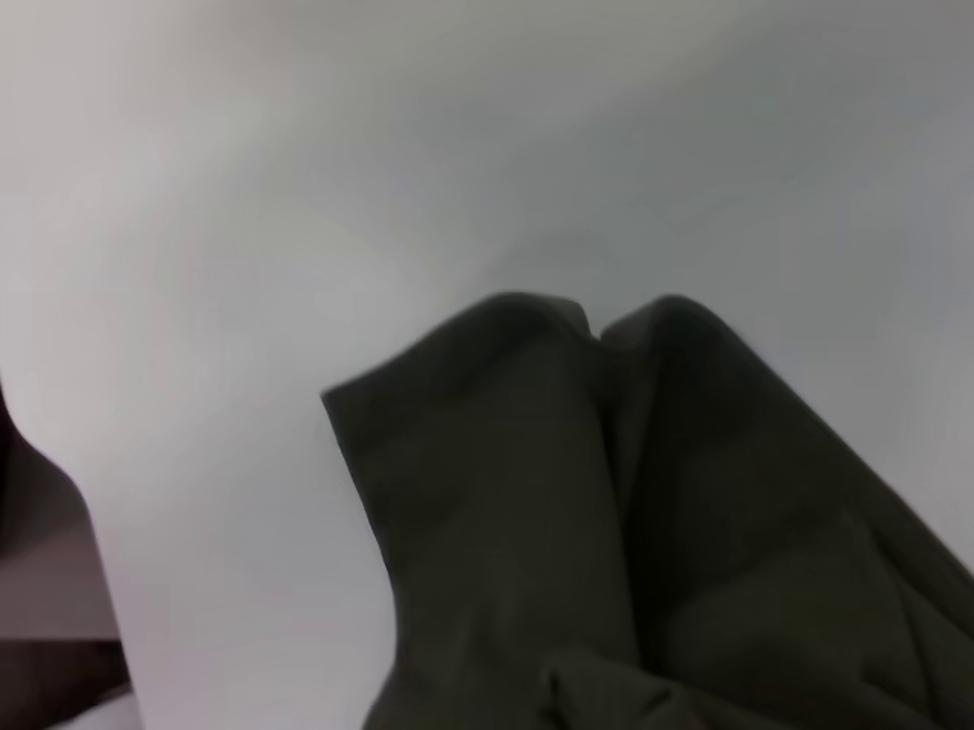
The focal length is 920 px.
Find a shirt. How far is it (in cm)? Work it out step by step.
Position in the image: (609, 533)
Edges: (366, 511), (912, 511)
Size in the image = 912 − 366 = 546 px
True size ≈ 17.4 cm
Distance = focal length × true size / size in the image = 920 × 17.4 / 546 = 29.3 cm
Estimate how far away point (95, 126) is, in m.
0.42
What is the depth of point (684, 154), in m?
0.33
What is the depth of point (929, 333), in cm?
29.3
